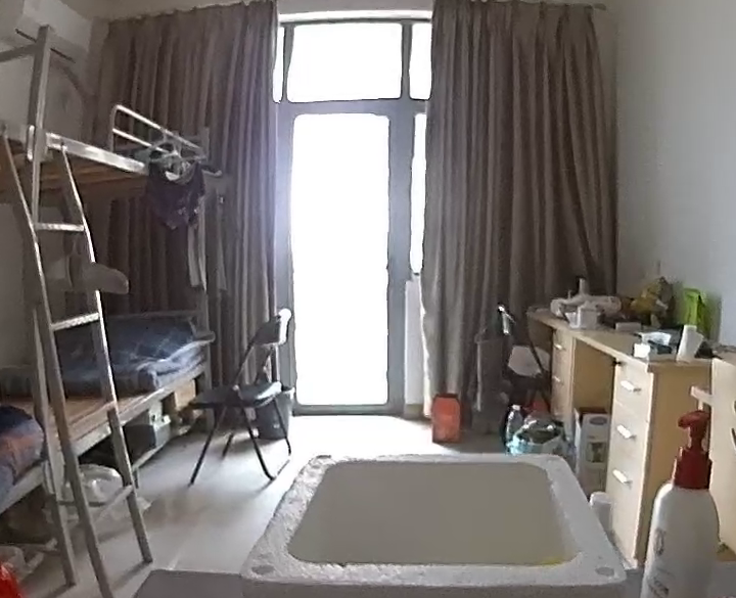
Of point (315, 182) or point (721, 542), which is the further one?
point (315, 182)

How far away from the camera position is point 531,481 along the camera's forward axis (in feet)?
1.275

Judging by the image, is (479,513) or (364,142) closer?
(479,513)

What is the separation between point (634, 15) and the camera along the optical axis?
10.955 feet

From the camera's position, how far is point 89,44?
3655 millimetres

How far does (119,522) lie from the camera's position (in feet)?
7.823

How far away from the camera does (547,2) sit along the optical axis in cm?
372.8

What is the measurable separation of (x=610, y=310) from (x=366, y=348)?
1.671m

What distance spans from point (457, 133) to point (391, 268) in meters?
0.949

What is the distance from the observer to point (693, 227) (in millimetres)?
2636

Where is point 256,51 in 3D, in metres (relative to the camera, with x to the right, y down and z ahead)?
(-0.749, -1.612, 3.814)

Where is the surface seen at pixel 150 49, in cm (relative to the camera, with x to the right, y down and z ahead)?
(-147.9, -172.4, 384.5)

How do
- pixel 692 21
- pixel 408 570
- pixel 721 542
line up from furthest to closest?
pixel 692 21 → pixel 721 542 → pixel 408 570

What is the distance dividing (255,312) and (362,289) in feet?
2.282

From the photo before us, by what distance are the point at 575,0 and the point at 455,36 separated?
851mm

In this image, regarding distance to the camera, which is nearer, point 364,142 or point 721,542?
point 721,542

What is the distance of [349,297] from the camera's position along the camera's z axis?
13.281ft

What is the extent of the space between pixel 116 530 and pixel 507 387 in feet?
6.928

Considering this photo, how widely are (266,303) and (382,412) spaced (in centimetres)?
103.7

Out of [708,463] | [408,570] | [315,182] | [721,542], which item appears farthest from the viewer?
[315,182]

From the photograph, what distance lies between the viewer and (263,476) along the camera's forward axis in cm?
293.5

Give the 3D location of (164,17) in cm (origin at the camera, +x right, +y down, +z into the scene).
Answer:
(-141.1, -195.2, 383.3)

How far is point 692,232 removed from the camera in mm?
2654
